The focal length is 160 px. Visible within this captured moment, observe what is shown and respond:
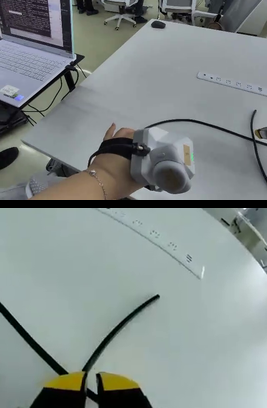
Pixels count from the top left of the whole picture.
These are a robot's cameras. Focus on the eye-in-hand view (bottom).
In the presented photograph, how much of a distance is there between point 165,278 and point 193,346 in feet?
0.351

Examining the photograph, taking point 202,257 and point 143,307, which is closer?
point 143,307

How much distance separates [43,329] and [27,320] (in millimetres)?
20

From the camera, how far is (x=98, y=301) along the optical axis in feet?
0.576

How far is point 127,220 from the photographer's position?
28.8 centimetres

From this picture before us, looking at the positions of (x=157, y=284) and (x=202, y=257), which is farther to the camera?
(x=202, y=257)

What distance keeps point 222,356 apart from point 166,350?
0.113 m

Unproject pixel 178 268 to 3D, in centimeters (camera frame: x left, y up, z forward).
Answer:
(-8.0, 6.7, 27.0)

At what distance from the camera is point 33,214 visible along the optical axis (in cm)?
20.5

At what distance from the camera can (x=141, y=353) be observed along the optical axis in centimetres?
16.8

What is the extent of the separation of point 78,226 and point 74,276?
105mm

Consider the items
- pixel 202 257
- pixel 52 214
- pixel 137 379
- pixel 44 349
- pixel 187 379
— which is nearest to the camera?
pixel 44 349

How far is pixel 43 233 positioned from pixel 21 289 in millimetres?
103

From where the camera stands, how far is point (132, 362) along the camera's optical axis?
15.9 centimetres

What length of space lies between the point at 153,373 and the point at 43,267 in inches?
6.82

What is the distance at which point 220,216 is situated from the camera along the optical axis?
2.092 meters

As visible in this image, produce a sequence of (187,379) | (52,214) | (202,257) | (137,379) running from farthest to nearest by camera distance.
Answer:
1. (202,257)
2. (52,214)
3. (187,379)
4. (137,379)

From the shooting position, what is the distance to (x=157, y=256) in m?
0.261

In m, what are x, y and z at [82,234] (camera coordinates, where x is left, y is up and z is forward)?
(0.073, 0.112, 0.219)

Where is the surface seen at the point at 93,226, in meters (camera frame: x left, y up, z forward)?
(0.061, 0.134, 0.238)

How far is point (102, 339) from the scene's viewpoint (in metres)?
0.157

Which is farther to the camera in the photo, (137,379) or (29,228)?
(29,228)

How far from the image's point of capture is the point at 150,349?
174 mm
